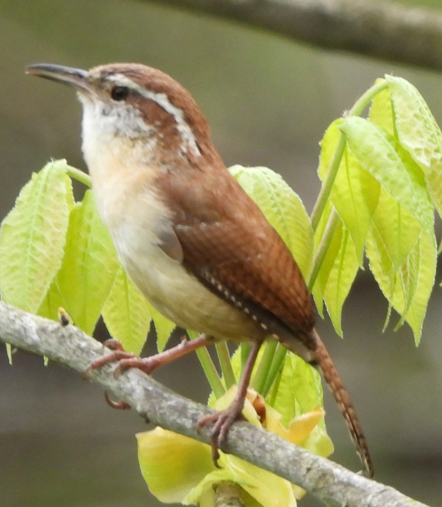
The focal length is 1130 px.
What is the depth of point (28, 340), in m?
0.282
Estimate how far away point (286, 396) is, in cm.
30.5
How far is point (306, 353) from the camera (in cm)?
29.9
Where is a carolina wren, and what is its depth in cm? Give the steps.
Location: (191, 227)
Endpoints: (91, 69), (370, 474)
Apparent size = √((370 − 91)² + (474 − 69)²) = 492 px
Real size ≈ 13.6 cm
Depth = focal length × real size / apparent size = 1130 × 13.6 / 492 = 31.2 cm
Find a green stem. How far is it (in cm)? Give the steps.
Location: (340, 152)
Endpoints: (313, 230), (380, 80)
Apparent size = √((380 − 313)² + (230 − 80)²) = 164 px
Real size ≈ 4.1 cm
Depth = focal length × real size / apparent size = 1130 × 4.1 / 164 = 28.2 cm
